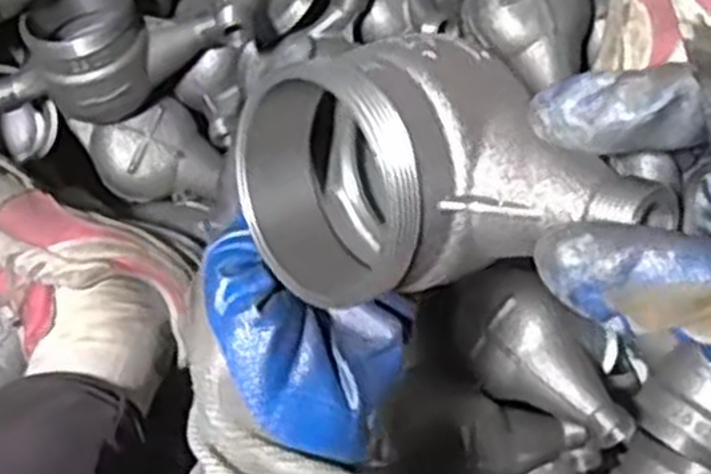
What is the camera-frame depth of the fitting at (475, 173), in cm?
29.6
